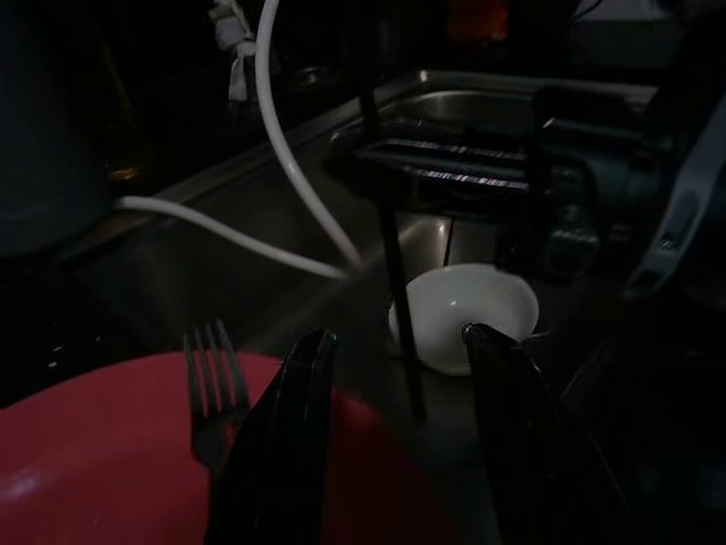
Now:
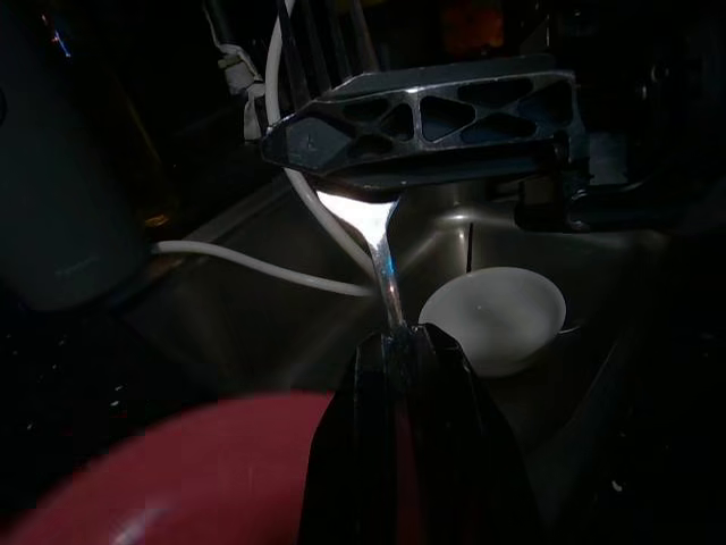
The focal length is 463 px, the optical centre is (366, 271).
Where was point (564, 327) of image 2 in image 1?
[535, 331]
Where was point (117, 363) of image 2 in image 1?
[60, 320]
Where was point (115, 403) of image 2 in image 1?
[53, 364]
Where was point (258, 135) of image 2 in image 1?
[243, 97]
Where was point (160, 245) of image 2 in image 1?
[125, 200]
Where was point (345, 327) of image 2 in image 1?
[313, 308]
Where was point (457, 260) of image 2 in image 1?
[436, 251]
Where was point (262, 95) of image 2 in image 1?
[252, 55]
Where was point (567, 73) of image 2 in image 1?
moved
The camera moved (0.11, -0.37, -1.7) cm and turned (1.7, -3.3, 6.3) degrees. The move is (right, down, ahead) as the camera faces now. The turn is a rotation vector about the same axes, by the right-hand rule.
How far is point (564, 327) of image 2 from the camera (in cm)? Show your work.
Same point in image 1: (535, 331)
Lens distortion: small
With the camera's turn undone = (535, 331) rotated by (-1.7, 3.3, -6.3) degrees = (573, 326)
Disparity in x = 573 - 564 = 9 px, too small to triangulate
Depth ≈ 46.6 cm
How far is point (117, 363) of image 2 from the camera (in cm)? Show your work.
Same point in image 1: (60, 320)
Lens distortion: small
With the camera's turn undone = (60, 320) rotated by (-1.7, 3.3, -6.3) degrees = (103, 363)
Disparity in x = 103 - 117 = -14 px
Pixels from centre = 103 - 366 = -263 px
Depth = (focal length · move right - pixels from centre · move ahead) / disparity = (463 · 0.11 - (-263) · (-1.7)) / (-14) = (50.93 - 447.1) / (-14) = -396.17 / (-14) = 28.3 cm
